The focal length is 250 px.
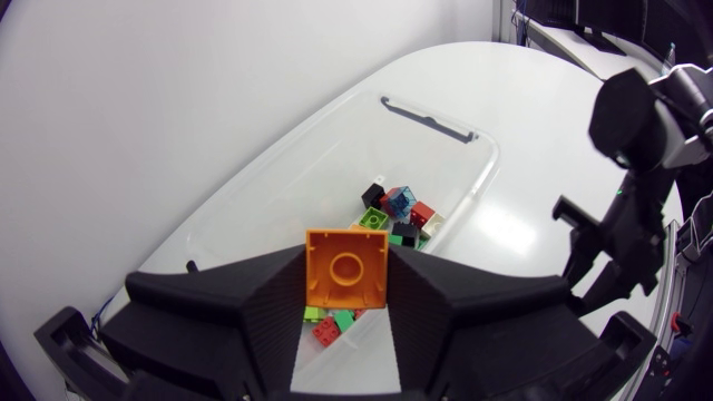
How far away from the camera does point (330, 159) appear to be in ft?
1.01

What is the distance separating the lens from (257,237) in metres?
0.28

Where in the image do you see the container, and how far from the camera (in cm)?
(488, 167), 18.8 cm

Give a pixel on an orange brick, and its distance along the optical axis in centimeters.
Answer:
(348, 267), 10.5 centimeters

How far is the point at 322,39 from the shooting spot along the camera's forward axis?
1.713ft

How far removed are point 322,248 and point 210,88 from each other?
44.3 centimetres

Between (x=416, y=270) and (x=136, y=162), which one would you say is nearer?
(x=416, y=270)

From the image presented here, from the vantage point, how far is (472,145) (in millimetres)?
229

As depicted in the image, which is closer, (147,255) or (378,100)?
(378,100)

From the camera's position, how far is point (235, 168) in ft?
1.77

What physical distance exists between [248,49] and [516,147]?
55.3 centimetres

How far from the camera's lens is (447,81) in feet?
1.89

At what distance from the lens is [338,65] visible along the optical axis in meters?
0.59

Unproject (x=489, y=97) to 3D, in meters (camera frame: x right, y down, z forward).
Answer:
(0.340, -0.199, 0.506)

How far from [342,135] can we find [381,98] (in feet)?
0.21

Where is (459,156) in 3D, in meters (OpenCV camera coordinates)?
(0.123, -0.027, 0.253)

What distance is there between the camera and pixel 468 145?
0.23 m

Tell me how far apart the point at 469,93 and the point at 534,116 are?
0.17 metres

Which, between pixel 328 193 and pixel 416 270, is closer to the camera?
pixel 416 270
